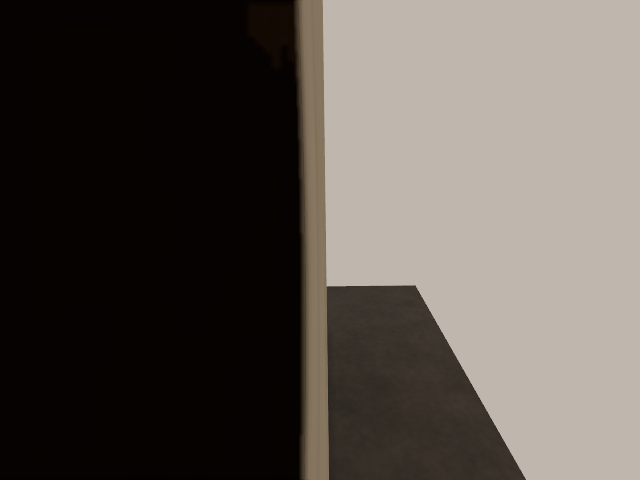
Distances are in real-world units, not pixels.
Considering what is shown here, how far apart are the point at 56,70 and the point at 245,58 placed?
1.000ft

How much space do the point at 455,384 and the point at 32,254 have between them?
8.619 ft

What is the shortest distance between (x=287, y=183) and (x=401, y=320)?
2615 mm

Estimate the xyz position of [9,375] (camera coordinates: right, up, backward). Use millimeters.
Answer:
(-79, -35, -95)

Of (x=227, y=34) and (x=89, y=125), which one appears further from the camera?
(x=227, y=34)

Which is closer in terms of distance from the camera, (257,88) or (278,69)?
(257,88)

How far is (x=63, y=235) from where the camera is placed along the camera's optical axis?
0.115m

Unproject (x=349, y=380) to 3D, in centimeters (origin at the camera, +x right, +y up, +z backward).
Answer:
(19.3, -91.9, -242.9)

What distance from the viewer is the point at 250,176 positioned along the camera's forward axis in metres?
0.403

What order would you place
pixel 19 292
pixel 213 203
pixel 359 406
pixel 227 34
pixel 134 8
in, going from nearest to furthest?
pixel 19 292 → pixel 134 8 → pixel 213 203 → pixel 227 34 → pixel 359 406

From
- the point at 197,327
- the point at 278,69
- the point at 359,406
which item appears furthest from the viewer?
the point at 359,406

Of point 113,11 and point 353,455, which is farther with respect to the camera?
point 353,455

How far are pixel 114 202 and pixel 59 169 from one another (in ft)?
0.099

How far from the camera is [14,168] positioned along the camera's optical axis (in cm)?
9.7

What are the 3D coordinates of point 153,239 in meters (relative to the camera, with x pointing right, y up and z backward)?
(-0.078, 0.000, -0.174)

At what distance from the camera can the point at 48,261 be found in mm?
108

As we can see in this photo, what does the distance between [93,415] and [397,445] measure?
2.120m

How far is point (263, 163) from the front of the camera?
489 mm

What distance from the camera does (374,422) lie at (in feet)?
6.832

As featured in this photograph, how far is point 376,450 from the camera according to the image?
6.243 feet

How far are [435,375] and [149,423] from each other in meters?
2.577

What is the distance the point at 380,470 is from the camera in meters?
1.792

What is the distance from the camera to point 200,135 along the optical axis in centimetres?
24.2
